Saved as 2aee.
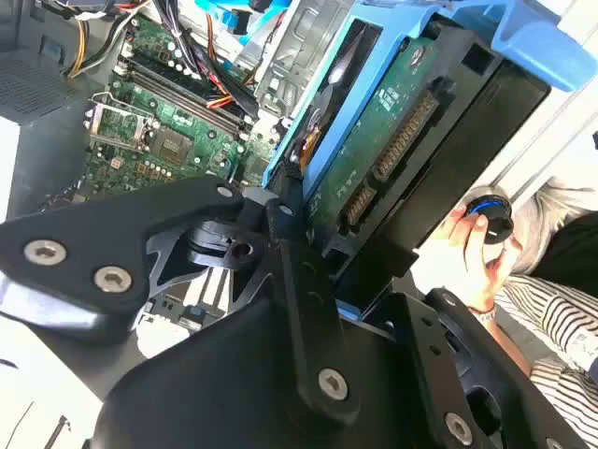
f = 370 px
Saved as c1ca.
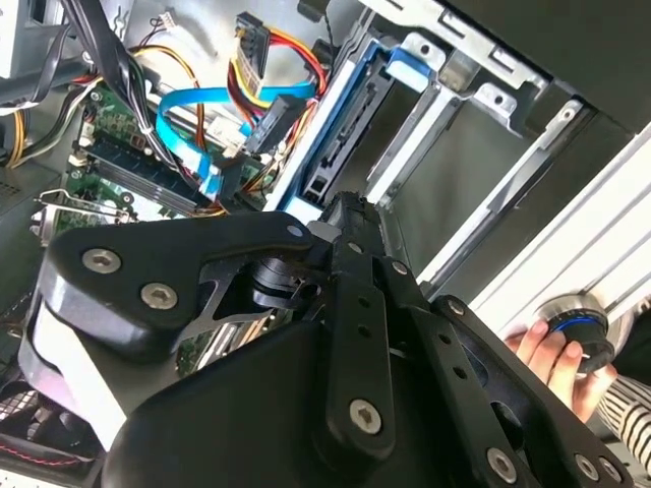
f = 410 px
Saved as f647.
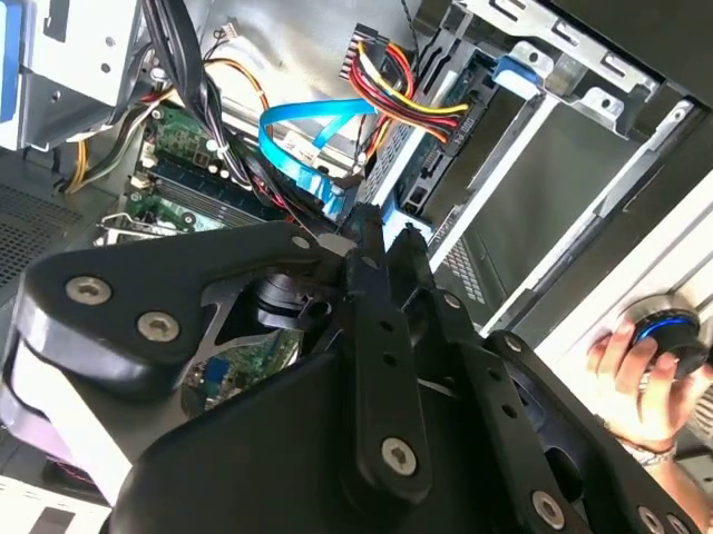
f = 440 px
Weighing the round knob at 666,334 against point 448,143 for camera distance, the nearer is point 448,143.
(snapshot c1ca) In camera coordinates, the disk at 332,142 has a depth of 0.176 metres.
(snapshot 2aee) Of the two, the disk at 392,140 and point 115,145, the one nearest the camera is the disk at 392,140.
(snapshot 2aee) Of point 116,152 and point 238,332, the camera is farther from point 116,152.
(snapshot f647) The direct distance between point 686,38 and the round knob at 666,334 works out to 0.336 metres.
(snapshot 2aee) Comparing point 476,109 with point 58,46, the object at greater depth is point 58,46.
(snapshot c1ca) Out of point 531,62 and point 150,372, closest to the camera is point 150,372.
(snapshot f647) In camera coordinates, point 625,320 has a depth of 0.424 metres.
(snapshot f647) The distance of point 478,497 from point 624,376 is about 0.403 metres.
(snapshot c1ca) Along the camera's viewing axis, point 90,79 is 0.273 metres out.
